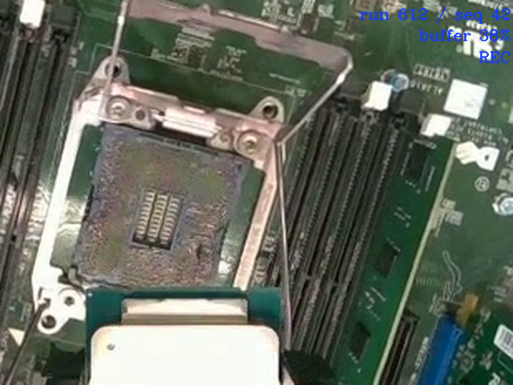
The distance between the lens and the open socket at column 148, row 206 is 23.0 cm.
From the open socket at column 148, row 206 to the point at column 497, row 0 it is 14.2 cm.
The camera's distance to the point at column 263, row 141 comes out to 22.9 cm.
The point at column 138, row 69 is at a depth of 22.2 cm.
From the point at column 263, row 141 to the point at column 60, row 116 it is 7.1 cm.
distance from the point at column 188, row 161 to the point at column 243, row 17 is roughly 5.3 cm
